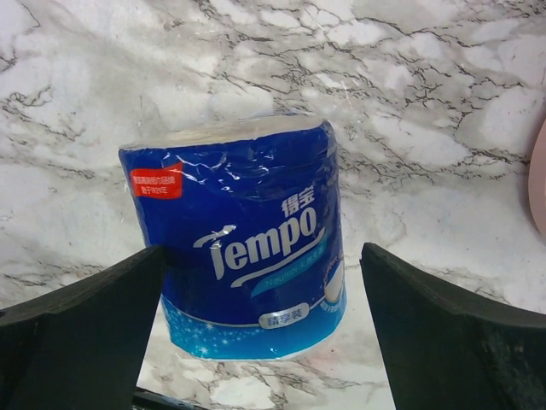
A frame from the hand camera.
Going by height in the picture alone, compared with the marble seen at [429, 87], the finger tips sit lower.
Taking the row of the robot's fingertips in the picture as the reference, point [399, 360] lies below it.
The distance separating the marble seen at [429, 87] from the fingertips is 16.6 centimeters.
